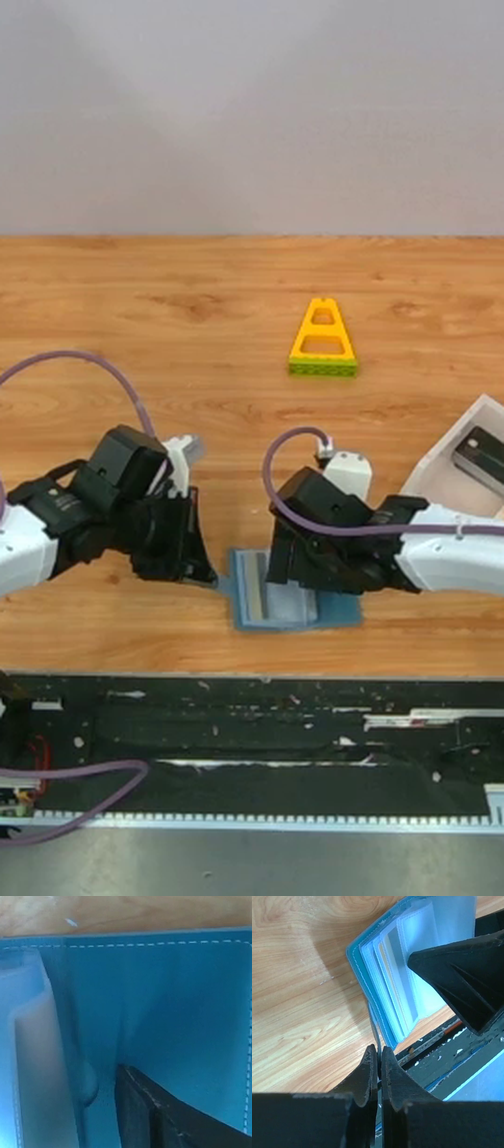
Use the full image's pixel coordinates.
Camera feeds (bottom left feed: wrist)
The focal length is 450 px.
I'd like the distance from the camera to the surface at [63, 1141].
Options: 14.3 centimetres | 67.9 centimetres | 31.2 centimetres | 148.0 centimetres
14.3 centimetres
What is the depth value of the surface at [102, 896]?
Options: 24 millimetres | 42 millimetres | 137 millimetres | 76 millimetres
137 millimetres
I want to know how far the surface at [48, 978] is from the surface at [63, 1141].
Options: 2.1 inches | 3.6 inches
2.1 inches
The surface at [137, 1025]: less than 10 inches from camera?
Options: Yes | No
Yes
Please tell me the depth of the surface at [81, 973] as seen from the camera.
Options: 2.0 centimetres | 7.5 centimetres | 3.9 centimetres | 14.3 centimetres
14.3 centimetres
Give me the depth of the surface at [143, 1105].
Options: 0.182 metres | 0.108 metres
0.108 metres
